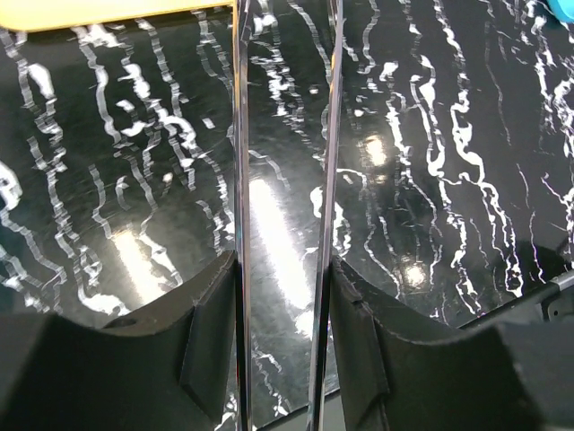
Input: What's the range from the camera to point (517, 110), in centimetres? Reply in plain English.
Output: Point (517, 110) appears at a camera distance of 38.1 cm.
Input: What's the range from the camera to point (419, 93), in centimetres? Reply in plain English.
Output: Point (419, 93) appears at a camera distance of 35.2 cm.
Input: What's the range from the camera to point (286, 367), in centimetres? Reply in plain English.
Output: Point (286, 367) appears at a camera distance of 34.4 cm.
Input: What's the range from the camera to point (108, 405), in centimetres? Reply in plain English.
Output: Point (108, 405) appears at a camera distance of 4.9 cm.
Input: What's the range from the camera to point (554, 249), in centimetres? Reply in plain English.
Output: Point (554, 249) appears at a camera distance of 40.9 cm.
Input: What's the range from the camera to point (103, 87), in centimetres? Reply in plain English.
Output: Point (103, 87) appears at a camera distance of 28.6 cm.
